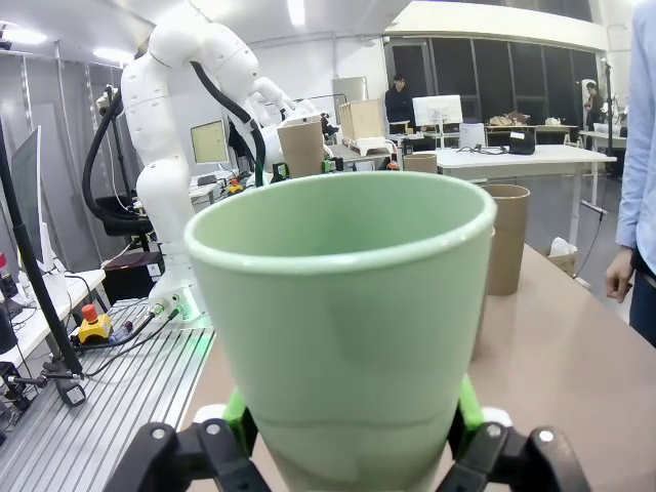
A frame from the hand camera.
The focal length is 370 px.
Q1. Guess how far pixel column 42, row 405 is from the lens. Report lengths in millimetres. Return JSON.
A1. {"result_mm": 583}

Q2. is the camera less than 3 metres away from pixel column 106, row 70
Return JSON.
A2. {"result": false}

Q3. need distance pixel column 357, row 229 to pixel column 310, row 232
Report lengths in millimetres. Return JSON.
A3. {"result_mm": 17}

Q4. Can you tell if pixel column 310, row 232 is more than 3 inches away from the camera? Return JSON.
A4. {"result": true}

